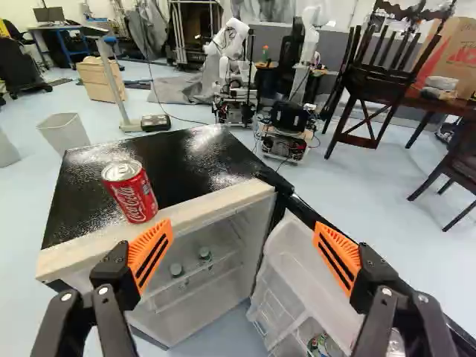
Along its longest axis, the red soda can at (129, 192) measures 11.2 cm.
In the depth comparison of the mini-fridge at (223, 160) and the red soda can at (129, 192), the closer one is the red soda can.
